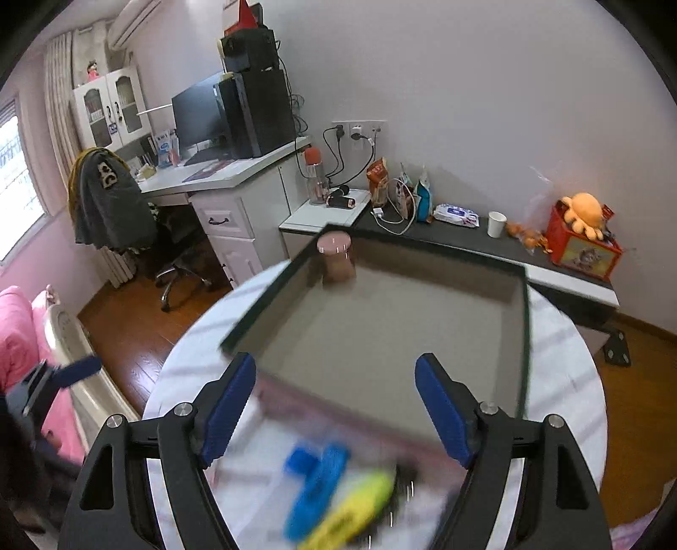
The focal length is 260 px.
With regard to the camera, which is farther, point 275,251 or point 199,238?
point 199,238

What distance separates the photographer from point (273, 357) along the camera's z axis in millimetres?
284

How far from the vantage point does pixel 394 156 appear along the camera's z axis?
100.5 centimetres

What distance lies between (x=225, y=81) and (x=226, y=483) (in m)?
1.133

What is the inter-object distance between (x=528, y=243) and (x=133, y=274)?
105.85 inches

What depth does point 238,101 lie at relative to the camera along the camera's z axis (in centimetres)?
74.8

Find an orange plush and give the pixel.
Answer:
(584, 210)

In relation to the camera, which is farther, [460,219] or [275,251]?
[275,251]

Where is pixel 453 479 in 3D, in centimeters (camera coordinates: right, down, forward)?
(10.5, 16.6, 16.5)

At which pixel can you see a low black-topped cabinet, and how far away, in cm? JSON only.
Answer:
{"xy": [487, 246], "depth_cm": 85.0}

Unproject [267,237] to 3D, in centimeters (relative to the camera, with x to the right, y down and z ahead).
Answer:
(-27.0, -21.0, 101.8)

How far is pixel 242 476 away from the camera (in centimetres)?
19.0

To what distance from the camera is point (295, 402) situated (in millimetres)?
217

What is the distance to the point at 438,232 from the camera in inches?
36.84

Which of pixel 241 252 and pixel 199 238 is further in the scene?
pixel 199 238

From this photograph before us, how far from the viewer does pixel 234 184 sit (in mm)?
785

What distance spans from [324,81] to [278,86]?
204mm

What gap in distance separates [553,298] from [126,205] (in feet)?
5.770

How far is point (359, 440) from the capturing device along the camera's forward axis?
208 millimetres
